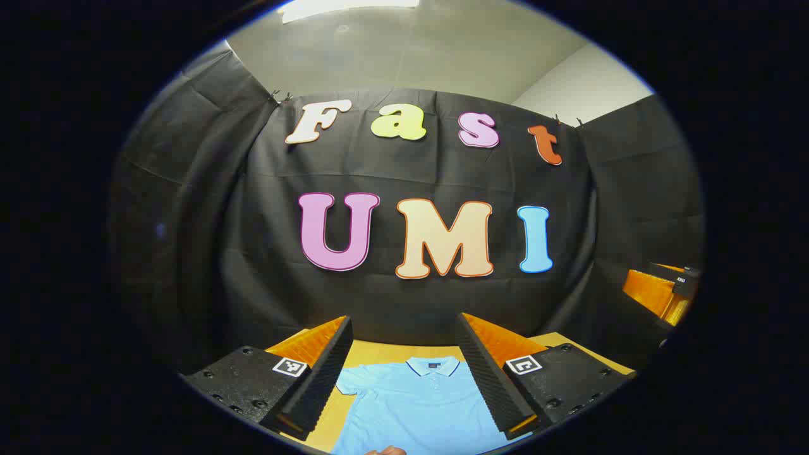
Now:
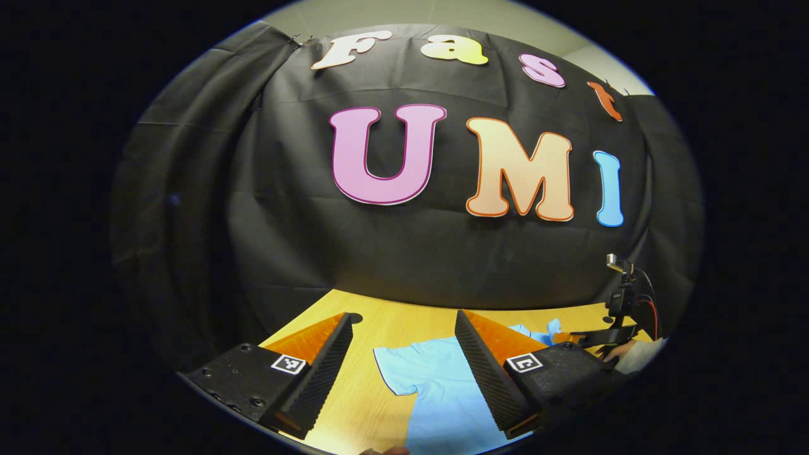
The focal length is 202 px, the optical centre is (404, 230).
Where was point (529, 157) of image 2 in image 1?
[449, 228]
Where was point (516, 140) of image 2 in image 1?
[437, 215]
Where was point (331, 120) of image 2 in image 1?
[299, 201]
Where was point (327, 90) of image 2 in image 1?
[296, 169]
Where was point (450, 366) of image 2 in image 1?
[384, 383]
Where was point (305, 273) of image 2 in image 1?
[283, 315]
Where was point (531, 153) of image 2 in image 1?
[450, 224]
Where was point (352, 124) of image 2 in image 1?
[314, 207]
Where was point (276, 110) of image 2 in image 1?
[258, 182]
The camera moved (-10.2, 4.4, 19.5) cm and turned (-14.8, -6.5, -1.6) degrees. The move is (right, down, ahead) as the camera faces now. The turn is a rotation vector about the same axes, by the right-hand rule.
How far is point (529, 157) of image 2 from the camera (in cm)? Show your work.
Same point in image 1: (449, 228)
Lens distortion: too large to triangulate
Estimated depth ≈ 42.1 cm
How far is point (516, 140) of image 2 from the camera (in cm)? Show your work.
Same point in image 1: (437, 215)
Lens distortion: too large to triangulate
Estimated depth ≈ 41.8 cm
